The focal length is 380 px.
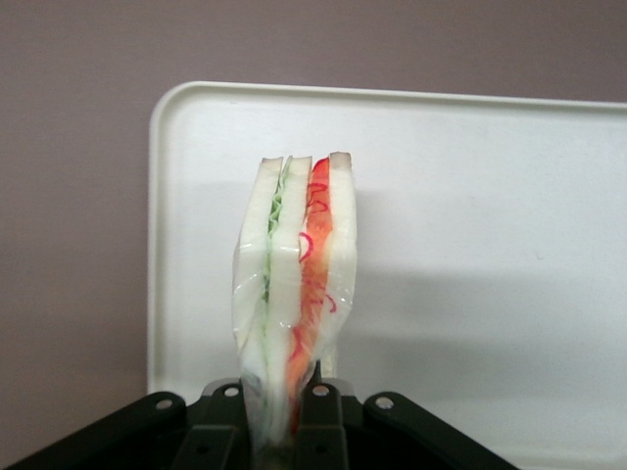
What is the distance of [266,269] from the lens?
0.15 m

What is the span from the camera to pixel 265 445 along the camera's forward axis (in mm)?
122

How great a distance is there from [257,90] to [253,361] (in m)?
0.20

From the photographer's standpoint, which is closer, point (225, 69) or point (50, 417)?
point (225, 69)

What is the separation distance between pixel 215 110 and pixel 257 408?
218 mm

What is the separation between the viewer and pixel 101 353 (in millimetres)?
294

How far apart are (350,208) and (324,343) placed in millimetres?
67

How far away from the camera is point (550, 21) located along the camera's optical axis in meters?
0.26

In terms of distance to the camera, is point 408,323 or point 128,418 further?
point 408,323

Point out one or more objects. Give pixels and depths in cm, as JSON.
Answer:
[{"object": "wrapped sandwich", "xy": [296, 283], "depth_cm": 15.1}, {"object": "tray", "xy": [491, 246], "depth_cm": 27.5}]

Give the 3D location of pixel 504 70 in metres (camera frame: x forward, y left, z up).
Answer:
(0.264, -0.131, 0.118)

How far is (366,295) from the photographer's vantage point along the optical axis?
0.921ft

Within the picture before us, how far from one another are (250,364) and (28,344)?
0.26 m

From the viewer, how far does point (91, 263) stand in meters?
0.29

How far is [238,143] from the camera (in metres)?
0.27

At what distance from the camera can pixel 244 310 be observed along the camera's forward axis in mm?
145

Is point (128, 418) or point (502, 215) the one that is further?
point (502, 215)

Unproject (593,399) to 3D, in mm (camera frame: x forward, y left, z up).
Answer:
(284, -208, -119)
